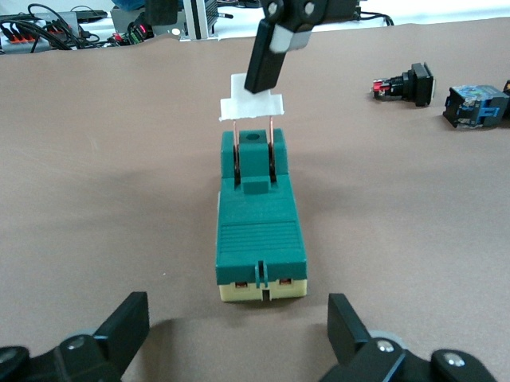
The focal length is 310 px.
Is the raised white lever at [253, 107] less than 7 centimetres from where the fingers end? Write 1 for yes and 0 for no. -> 0
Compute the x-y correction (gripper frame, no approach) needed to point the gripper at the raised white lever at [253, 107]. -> right 0.7 centimetres; up 11.5 centimetres
